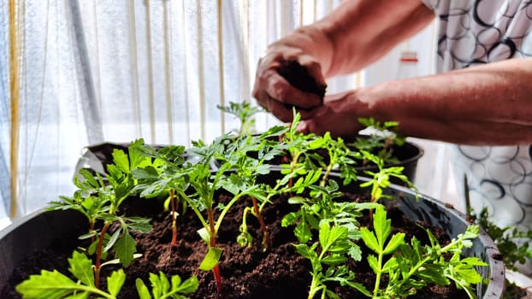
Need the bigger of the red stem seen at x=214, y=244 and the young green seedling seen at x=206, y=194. The young green seedling.
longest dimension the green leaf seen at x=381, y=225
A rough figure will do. 3 centimeters.
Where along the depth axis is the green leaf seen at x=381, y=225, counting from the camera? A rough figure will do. 42 centimeters.
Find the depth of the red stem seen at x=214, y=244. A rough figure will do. 46 centimeters.
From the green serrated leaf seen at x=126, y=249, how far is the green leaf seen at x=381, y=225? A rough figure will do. 18 centimeters.
